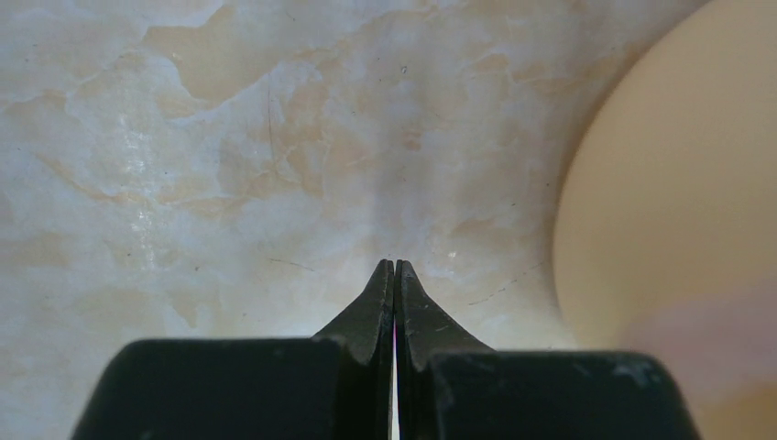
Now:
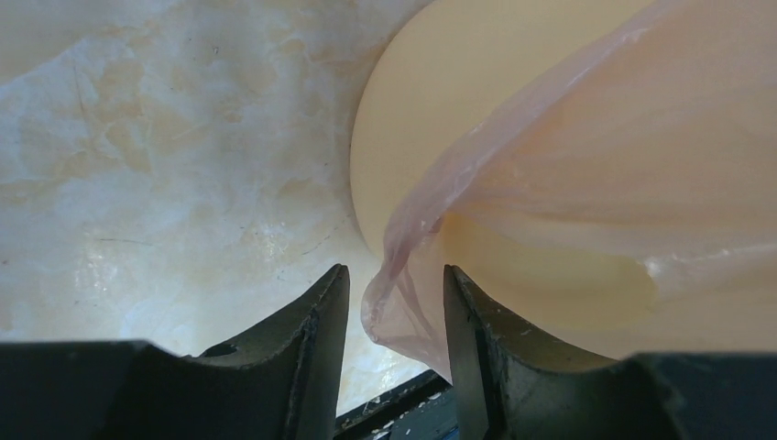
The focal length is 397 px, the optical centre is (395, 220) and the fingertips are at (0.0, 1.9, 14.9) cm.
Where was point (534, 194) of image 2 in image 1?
out of view
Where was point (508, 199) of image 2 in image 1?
out of view
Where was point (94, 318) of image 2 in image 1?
[257, 331]
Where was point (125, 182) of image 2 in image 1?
[298, 206]
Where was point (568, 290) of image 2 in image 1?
out of view
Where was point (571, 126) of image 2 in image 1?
out of view
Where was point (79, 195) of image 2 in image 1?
[258, 215]
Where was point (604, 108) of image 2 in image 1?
out of view
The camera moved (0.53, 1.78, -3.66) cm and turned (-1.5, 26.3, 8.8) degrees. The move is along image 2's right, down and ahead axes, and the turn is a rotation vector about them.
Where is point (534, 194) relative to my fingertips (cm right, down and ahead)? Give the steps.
In image 1: out of view, so can't triangulate
Estimated depth ~ 18.0 cm
Right of the camera = (x - centre x) * depth / focal length = (534 - 395) * 18.0 / 397 = 6.3 cm
Down from the camera = (y - centre y) * depth / focal length = (194 - 220) * 18.0 / 397 = -1.2 cm
Offset = (right, down, depth) - fingertips = (6.3, -1.2, 18.0) - (0.0, 1.9, 14.9) = (6.3, -3.1, 3.1) cm
Would the fingertips close on that exact spot? no
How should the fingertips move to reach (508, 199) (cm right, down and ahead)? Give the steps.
In image 1: out of view, so can't triangulate
Estimated depth ~ 18.2 cm
Right of the camera = (x - centre x) * depth / focal length = (508 - 395) * 18.2 / 397 = 5.2 cm
Down from the camera = (y - centre y) * depth / focal length = (199 - 220) * 18.2 / 397 = -1.0 cm
Offset = (right, down, depth) - fingertips = (5.2, -1.0, 18.2) - (0.0, 1.9, 14.9) = (5.2, -2.9, 3.3) cm
Would the fingertips close on that exact spot? no
